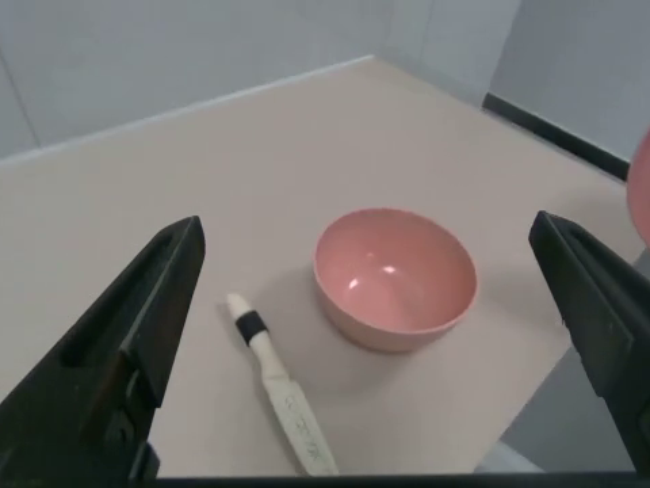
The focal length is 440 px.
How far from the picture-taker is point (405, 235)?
47.6cm

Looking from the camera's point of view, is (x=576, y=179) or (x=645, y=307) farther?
(x=576, y=179)

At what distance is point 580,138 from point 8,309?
1.327 m

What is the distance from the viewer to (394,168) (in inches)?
26.18

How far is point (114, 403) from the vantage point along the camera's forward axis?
74 mm

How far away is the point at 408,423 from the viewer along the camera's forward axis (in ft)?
1.214

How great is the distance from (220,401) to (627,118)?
1220 millimetres

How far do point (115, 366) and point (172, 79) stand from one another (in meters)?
0.660

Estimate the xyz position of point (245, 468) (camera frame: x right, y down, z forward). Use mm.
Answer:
(-59, 168, 330)

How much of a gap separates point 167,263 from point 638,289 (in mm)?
102

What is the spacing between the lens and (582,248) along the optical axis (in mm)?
106

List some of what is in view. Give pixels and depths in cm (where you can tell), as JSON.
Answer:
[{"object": "black band", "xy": [252, 327]}, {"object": "pink bowl", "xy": [393, 275], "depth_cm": 47.7}]

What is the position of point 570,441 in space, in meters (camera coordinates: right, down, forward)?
(0.525, 0.421, 0.918)

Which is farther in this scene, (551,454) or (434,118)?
(551,454)

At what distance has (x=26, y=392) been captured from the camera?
0.071m

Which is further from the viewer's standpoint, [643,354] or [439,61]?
[439,61]

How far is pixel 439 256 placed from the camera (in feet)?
1.483

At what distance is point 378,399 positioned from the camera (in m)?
0.384
